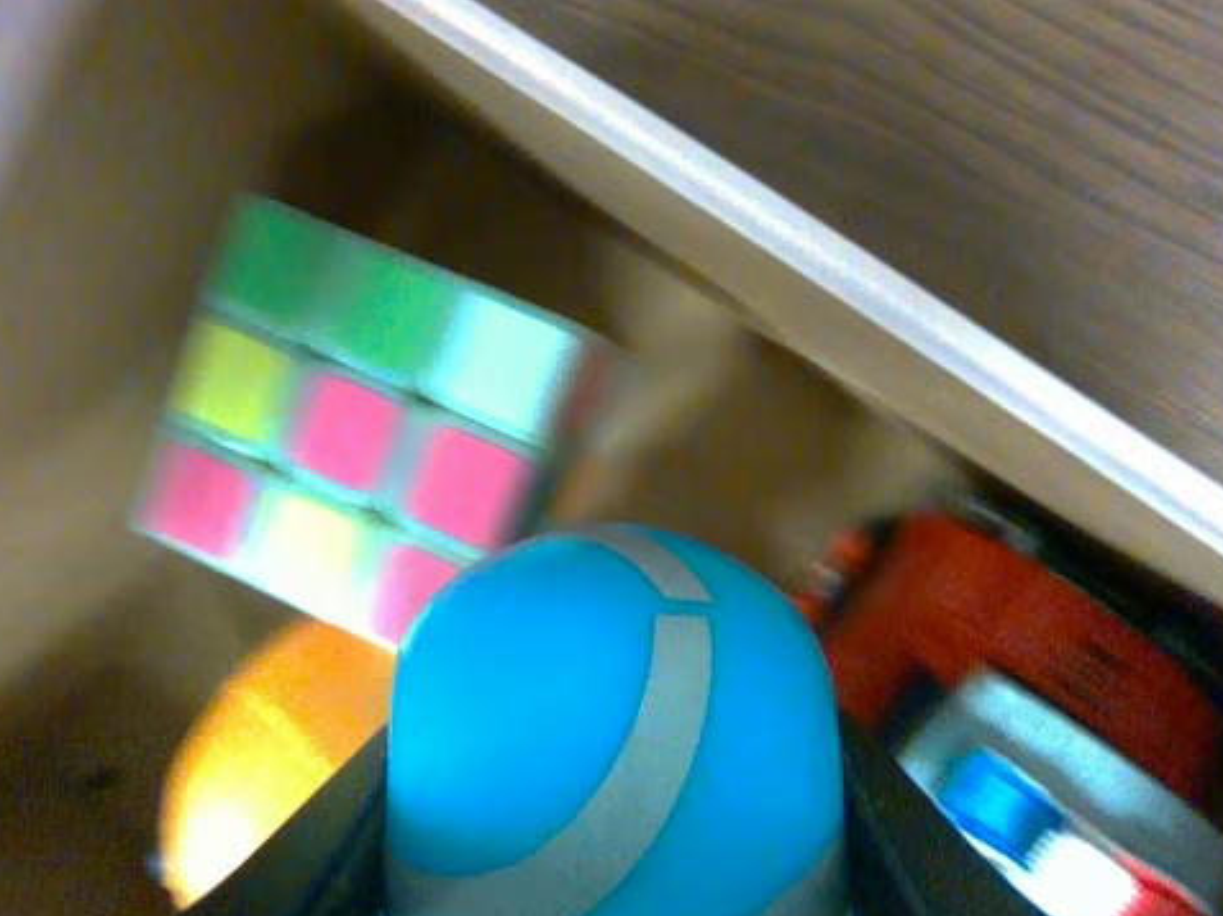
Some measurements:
Starting at the blue ball and applying the offset to the pastel puzzle cube at (383,396) twice, on which side of the pastel puzzle cube at (383,396) do you land, left or right?
A) left
B) right
Answer: A
If someone looked at this image through the back of the sheet, on which side of the pastel puzzle cube at (383,396) would they see the blue ball, right or left?
A) right
B) left
Answer: B
